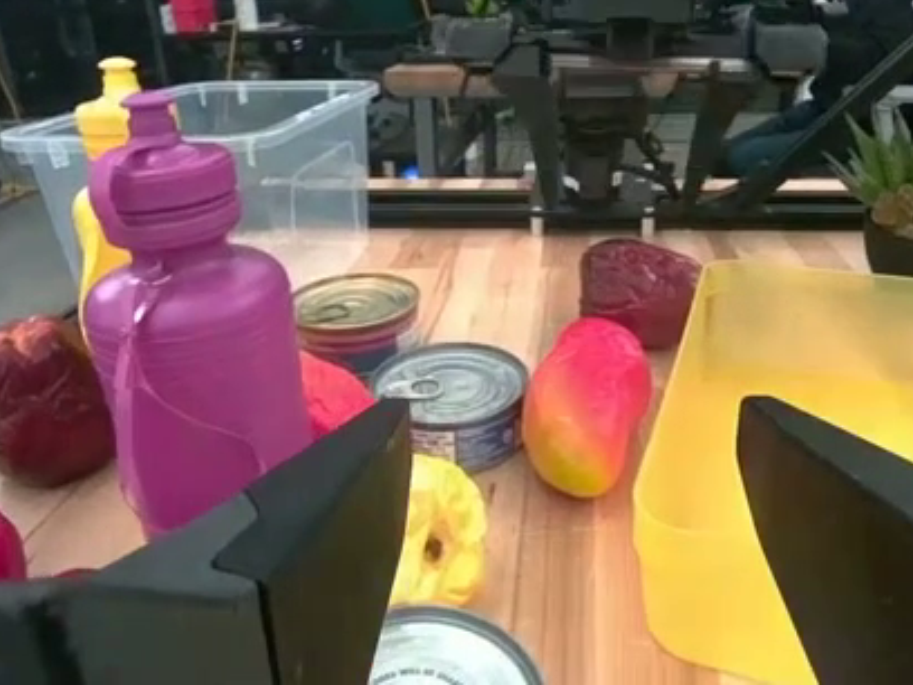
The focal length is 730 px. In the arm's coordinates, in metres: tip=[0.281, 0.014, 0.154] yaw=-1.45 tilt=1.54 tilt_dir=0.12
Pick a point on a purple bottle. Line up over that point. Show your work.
Purple bottle: pixel (191, 327)
Where the gripper would land: below the picture
Gap right in the picture ≈ -0.119 m
Gap up in the picture ≈ 0.119 m
Picture right, in the arm's axes = (cos(yaw), sin(yaw)) = (cos(-1.45), sin(-1.45)) = (0.121, -0.993)
Picture up, in the arm's axes = (-sin(yaw), cos(yaw)) = (0.993, 0.121)
Move = gap right × picture right + gap up × picture up = -0.119 × (0.121, -0.993) + 0.119 × (0.993, 0.121) = (0.104, 0.133) m
Target = tip + move = (0.281, 0.014) + (0.104, 0.133) = (0.385, 0.147) m
Distance to move = √(0.104² + 0.133²) = 0.169 m
Lined up to begin with (within 0.02 m)? 0.169 ≥ 0.02, so no
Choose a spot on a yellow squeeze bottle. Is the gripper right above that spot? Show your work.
Yellow squeeze bottle: pixel (101, 117)
Where the gripper would land: below the picture
Gap right in the picture ≈ -0.218 m
Gap up in the picture ≈ 0.268 m
Picture right, in the arm's axes = (cos(yaw), sin(yaw)) = (cos(-1.45), sin(-1.45)) = (0.121, -0.993)
Picture up, in the arm's axes = (-sin(yaw), cos(yaw)) = (0.993, 0.121)
Move = gap right × picture right + gap up × picture up = -0.218 × (0.121, -0.993) + 0.268 × (0.993, 0.121) = (0.240, 0.249) m
Target = tip + move = (0.281, 0.014) + (0.240, 0.249) = (0.521, 0.263) m
Distance to move = √(0.240² + 0.249²) = 0.346 m
Lined up (within 0.02 m)? 0.346 ≥ 0.02, so no
